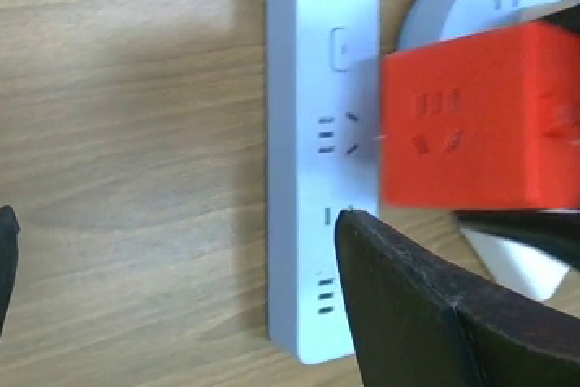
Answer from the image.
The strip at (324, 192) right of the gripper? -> yes
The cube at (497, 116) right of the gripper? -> yes
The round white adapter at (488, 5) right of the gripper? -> yes
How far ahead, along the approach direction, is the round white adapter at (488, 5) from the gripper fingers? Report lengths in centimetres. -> 16.4 cm
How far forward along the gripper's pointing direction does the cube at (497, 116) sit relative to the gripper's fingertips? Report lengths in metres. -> 0.053 m
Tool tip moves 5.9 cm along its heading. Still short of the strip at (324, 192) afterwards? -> yes
